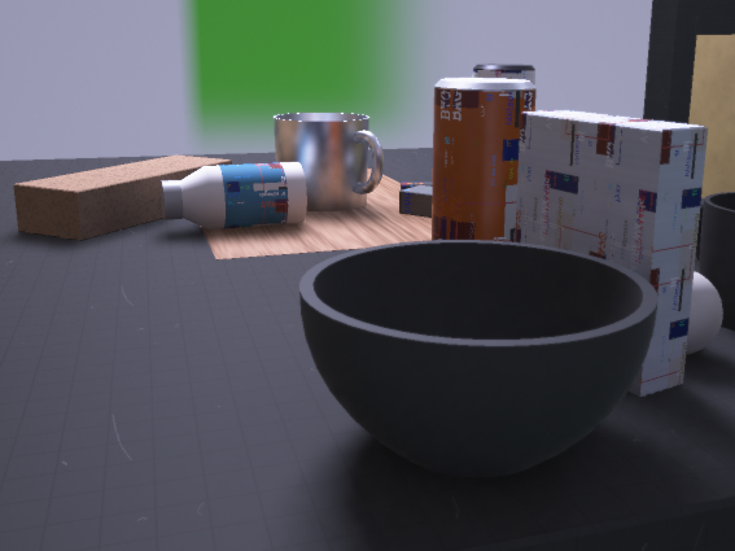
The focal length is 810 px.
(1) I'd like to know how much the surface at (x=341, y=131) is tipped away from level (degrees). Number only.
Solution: 89
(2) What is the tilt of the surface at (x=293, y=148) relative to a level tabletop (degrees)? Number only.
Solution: 88
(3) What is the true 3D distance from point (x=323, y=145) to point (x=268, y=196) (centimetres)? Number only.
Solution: 8.9
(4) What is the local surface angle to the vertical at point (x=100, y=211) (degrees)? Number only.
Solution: 0
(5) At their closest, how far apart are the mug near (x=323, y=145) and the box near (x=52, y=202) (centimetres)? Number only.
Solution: 4.3
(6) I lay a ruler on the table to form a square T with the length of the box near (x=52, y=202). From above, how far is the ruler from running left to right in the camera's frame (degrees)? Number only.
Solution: 28
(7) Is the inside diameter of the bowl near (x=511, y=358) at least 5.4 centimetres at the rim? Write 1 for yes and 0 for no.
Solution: 1
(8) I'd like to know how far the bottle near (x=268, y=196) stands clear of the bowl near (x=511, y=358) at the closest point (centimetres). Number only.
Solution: 29.5
